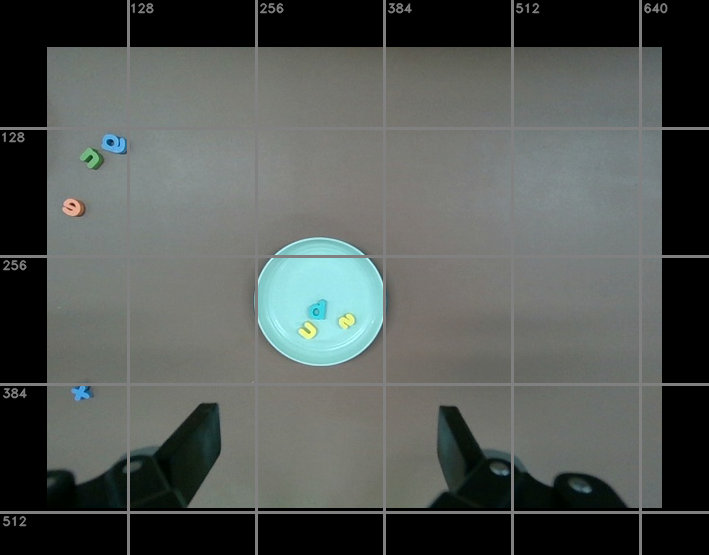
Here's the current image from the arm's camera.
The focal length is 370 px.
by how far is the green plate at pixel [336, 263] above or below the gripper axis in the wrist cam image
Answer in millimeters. Up by 36 mm
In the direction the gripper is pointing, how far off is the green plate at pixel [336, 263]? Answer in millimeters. 414 mm
